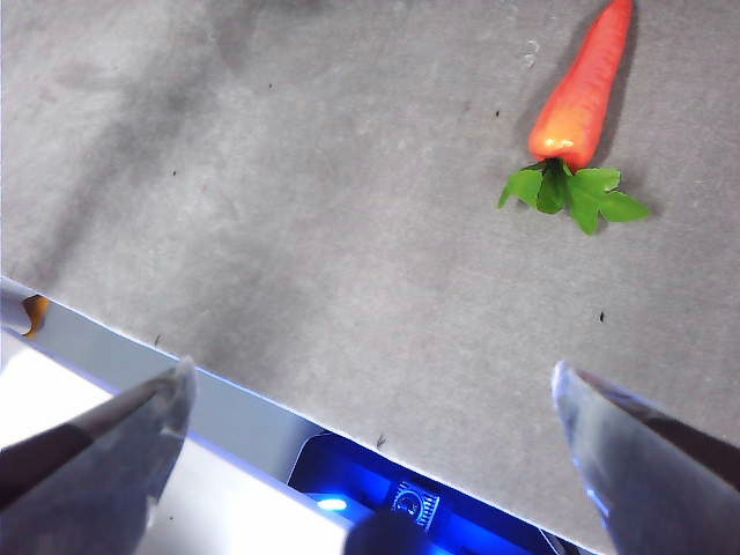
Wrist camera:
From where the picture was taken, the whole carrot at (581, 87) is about 33.3 cm away.
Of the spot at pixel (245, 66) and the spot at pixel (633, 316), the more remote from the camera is the spot at pixel (245, 66).
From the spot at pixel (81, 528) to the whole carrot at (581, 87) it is 34.4 cm.
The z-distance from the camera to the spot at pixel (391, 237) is 38.9 cm.
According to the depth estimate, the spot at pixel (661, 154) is 33.3 cm from the camera.
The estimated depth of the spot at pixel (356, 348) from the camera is 37.5 cm.
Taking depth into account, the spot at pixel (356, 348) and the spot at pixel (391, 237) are 8.6 cm apart.
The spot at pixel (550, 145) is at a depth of 32.5 cm.
